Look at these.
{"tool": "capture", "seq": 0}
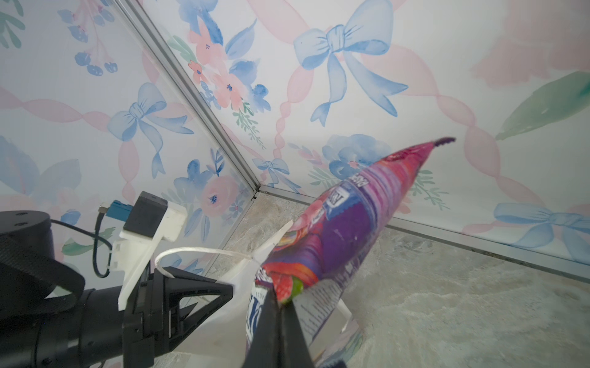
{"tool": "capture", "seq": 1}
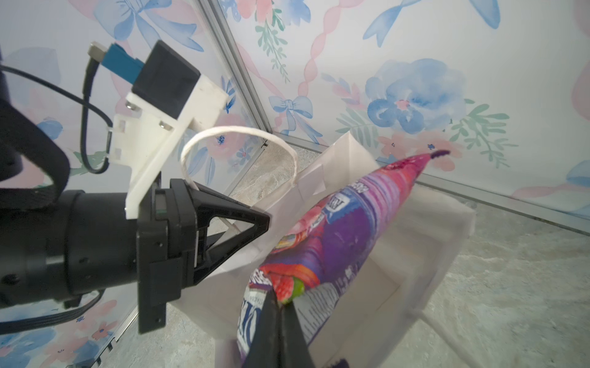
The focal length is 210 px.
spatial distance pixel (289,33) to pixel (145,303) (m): 0.45
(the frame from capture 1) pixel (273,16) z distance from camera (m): 0.40
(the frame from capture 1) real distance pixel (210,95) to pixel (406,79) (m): 0.35
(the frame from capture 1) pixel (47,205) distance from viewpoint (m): 0.11
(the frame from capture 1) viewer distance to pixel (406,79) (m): 0.34
